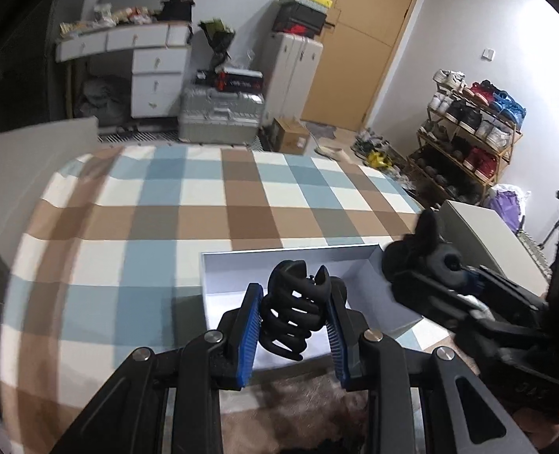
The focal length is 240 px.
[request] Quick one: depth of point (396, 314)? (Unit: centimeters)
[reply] 20.6
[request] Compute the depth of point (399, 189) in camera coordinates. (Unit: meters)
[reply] 0.513
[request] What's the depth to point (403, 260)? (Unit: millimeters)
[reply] 114
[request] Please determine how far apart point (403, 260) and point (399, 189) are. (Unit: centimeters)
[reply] 46.6
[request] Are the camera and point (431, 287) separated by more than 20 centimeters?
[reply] nope
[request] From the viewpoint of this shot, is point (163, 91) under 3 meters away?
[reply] yep
